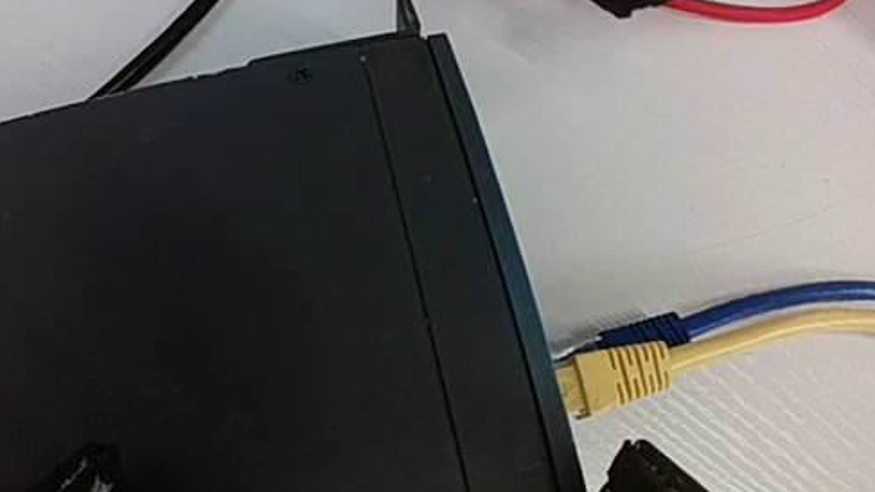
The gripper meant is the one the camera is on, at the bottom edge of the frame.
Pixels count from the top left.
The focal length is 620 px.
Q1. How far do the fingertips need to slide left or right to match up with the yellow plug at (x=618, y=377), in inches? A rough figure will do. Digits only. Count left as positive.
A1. -2

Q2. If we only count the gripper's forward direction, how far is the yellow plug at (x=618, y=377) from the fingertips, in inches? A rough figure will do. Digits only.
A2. 1

